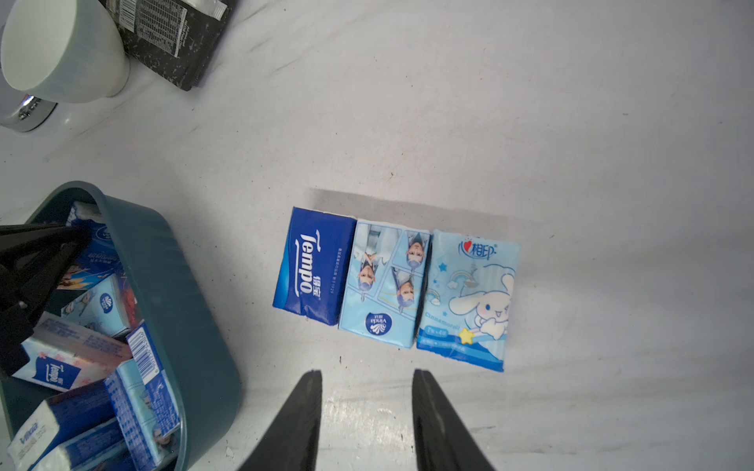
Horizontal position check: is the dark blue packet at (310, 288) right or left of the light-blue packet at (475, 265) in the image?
left

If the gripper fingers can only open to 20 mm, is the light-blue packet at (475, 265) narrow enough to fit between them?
no

